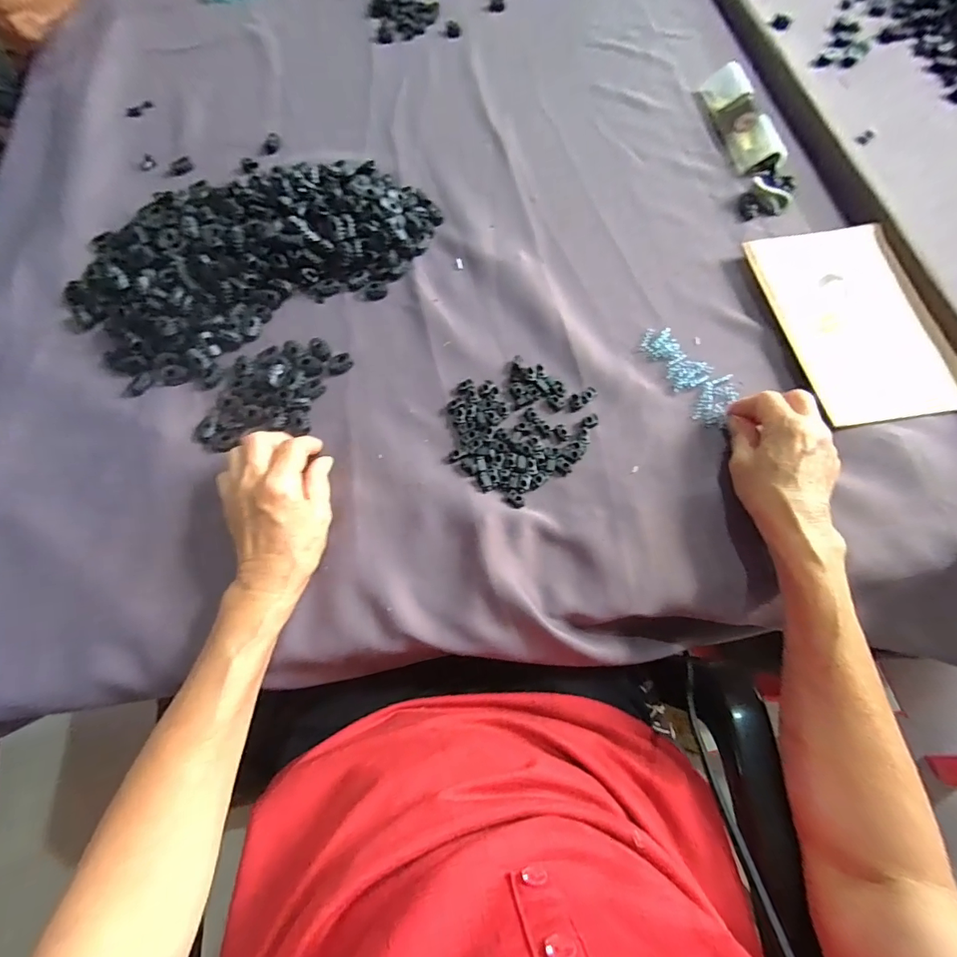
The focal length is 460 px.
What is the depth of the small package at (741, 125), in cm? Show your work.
Edge pixels: (718, 68), (774, 171)
Physical size ≈ 13.2 cm
Size in the image = √((774 - 718)² + (171 - 68)²) = 117 px
Distance = focal length · physical size / size in the image = 460 · 13.2 / 117 = 51.9 cm
